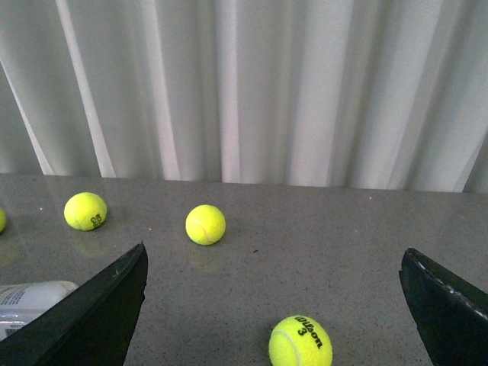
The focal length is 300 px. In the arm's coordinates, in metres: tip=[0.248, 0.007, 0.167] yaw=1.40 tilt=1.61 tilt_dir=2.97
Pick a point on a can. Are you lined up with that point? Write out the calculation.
Can: pixel (30, 301)
Where the gripper would land if lowered straight down: below the picture
Offset right in the picture ≈ -0.254 m
Offset up in the picture ≈ 0.159 m
Picture right, in the arm's axes = (cos(yaw), sin(yaw)) = (cos(1.40), sin(1.40)) = (0.170, 0.985)
Picture up, in the arm's axes = (-sin(yaw), cos(yaw)) = (-0.985, 0.170)
Move = offset right × picture right + offset up × picture up = -0.254 × (0.170, 0.985) + 0.159 × (-0.985, 0.170) = (-0.200, -0.223) m
New position = tip + move = (0.248, 0.007) + (-0.200, -0.223) = (0.048, -0.216) m
Distance to move = √((-0.200)² + (-0.223)²) = 0.300 m
Lined up (within 0.02 m)? 0.300 ≥ 0.02, so no
